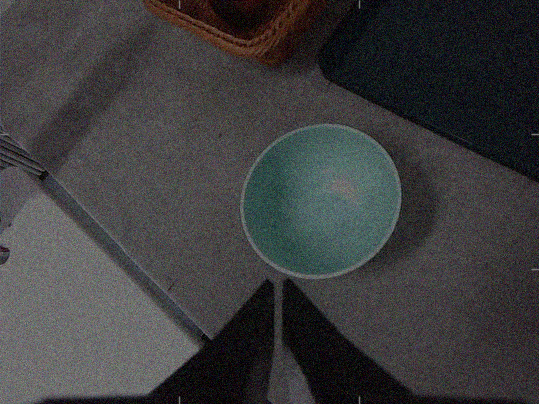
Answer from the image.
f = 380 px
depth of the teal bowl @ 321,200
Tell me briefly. The depth is 335mm.
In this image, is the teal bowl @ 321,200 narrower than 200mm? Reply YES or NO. YES
